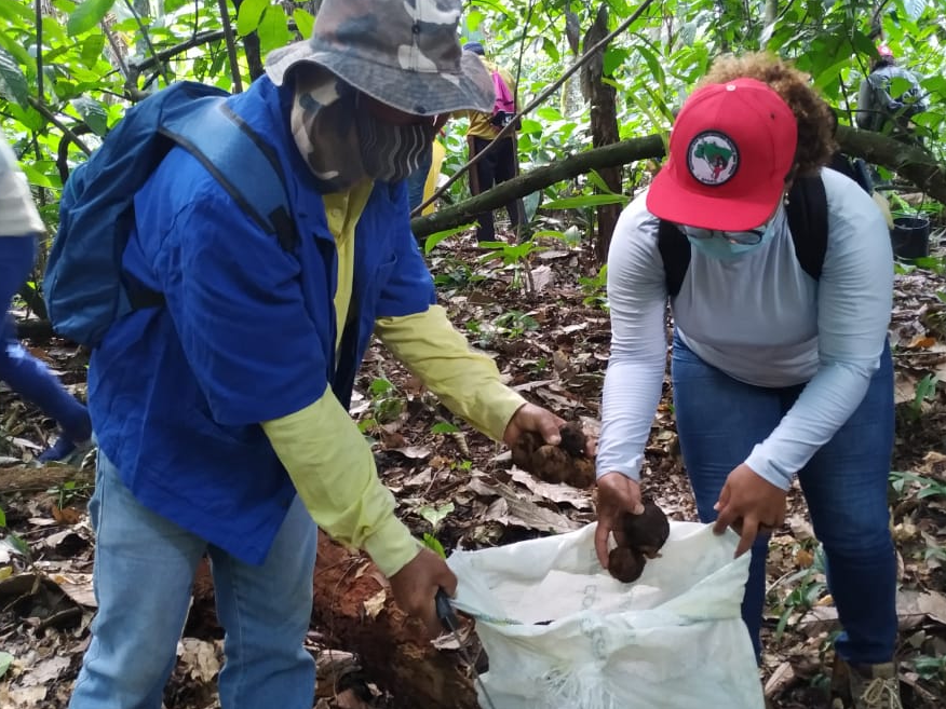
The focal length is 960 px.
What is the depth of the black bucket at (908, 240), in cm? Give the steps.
Opposite edges: (909, 215), (909, 259)
Actual size ≈ 26.4 cm
Size in pixels = 259 - 215 = 44 px
Depth = focal length × actual size / size in pixels = 960 × 26.4 / 44 = 576.0 cm
